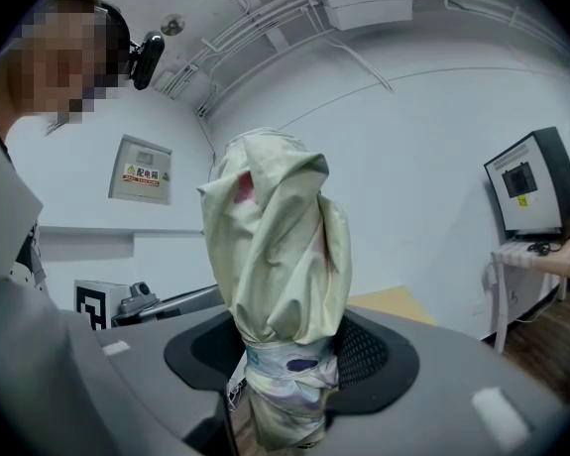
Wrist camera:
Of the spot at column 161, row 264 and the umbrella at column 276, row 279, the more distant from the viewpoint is the spot at column 161, row 264.
